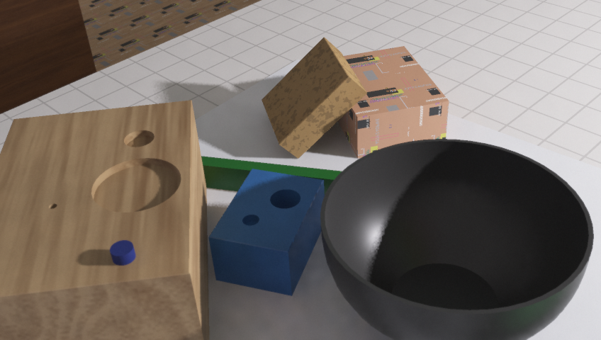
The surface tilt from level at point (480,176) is 76°.
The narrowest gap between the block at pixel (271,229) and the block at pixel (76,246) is 5 millimeters.
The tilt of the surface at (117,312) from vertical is 0°.
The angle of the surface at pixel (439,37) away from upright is 90°.
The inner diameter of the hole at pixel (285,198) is 19 millimeters.
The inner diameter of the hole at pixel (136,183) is 48 millimeters.
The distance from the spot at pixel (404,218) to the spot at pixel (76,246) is 191 millimeters.
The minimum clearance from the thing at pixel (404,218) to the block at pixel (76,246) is 65 millimeters.
